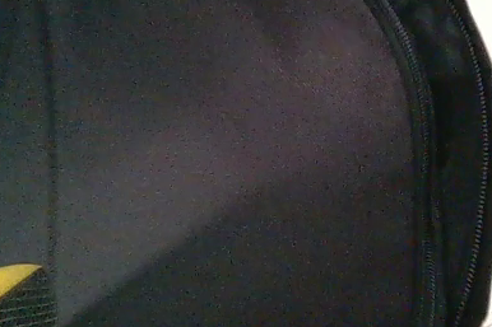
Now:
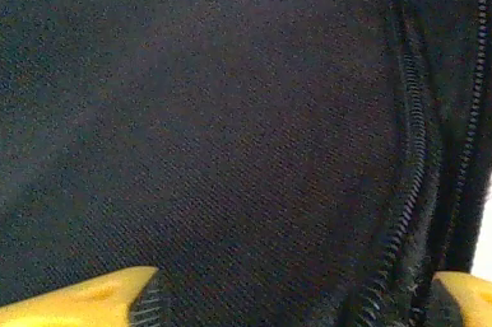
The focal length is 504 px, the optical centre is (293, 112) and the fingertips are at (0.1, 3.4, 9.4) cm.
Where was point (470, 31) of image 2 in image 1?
[472, 222]
